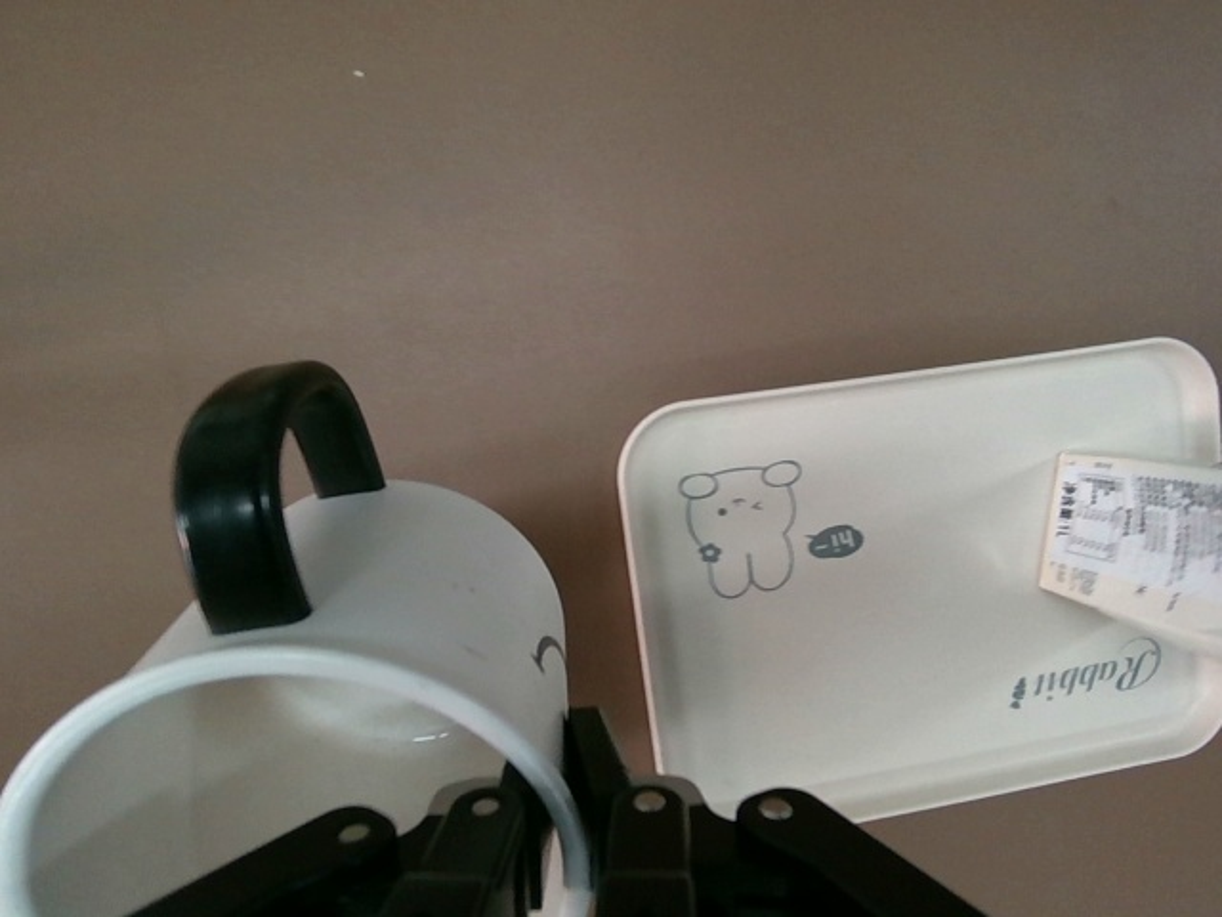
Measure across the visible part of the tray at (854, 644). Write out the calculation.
Physical size ~ 21.9 cm
Opposite edges: (909, 374), (966, 800)
Size in the image = sqrt((966 - 909)**2 + (800 - 374)**2) = 430 px
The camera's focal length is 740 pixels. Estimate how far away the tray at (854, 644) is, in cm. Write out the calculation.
Depth = focal length * physical size / size in the image = 740 * 21.9 / 430 = 37.7 cm
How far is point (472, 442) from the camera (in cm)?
33.9
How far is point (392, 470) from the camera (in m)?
0.336
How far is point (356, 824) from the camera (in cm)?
10.9
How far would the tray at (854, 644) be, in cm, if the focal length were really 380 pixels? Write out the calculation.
Depth = focal length * physical size / size in the image = 380 * 21.9 / 430 = 19.4 cm
